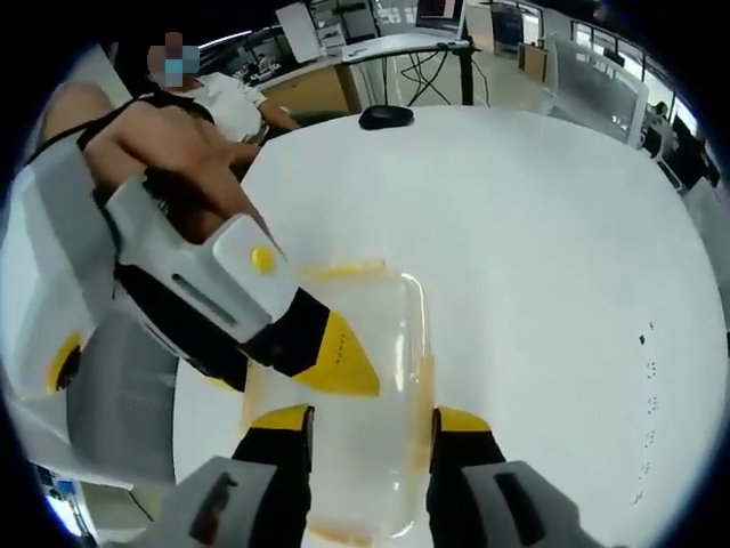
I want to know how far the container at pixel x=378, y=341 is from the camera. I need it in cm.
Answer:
20.3 centimeters.
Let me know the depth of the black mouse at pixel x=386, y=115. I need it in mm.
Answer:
339 millimeters.
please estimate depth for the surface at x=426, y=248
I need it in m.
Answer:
0.230 meters.
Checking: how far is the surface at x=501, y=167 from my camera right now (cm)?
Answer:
25.6 centimeters.
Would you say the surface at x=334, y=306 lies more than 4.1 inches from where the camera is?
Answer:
Yes.
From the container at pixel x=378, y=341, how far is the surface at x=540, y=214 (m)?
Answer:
0.233 meters.
